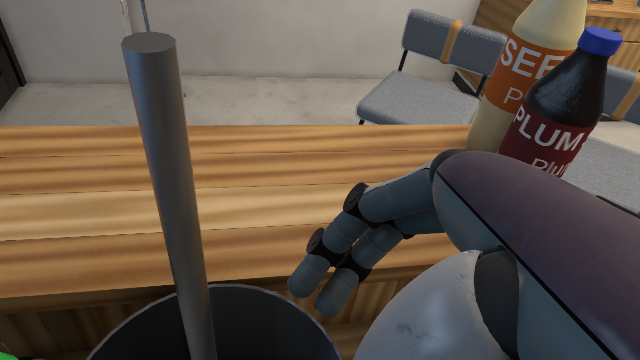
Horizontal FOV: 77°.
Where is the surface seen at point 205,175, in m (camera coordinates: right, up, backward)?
(-0.133, 0.005, -0.466)

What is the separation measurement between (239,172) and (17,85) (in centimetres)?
246.3

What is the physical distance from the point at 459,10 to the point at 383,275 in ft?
8.771

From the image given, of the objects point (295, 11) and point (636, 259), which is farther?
point (295, 11)

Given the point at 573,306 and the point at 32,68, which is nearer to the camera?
the point at 573,306

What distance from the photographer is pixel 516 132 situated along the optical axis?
0.413m

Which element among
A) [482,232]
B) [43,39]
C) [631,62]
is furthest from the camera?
[631,62]

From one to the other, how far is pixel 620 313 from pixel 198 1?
2.611 meters

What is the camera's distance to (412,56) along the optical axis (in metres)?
2.797

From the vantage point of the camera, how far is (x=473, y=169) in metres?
0.106

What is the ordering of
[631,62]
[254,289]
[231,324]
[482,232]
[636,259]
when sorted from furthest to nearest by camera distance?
[631,62], [231,324], [254,289], [482,232], [636,259]

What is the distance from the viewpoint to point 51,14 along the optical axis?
2.124 meters

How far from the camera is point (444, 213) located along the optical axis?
0.108m

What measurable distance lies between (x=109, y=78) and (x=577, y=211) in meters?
2.745

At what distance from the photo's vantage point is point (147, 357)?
1.150 feet

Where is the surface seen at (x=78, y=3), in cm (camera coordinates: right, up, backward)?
(-127.3, 93.0, -211.1)

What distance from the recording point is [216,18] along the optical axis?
7.890 ft

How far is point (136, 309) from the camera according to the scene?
490 mm

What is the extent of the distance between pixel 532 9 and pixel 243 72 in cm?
240.7

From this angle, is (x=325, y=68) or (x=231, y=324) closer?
(x=231, y=324)

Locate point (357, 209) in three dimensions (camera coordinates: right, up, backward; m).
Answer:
(0.016, -0.013, -0.173)

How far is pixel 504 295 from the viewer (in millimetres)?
74

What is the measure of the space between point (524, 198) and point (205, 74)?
2.754 metres
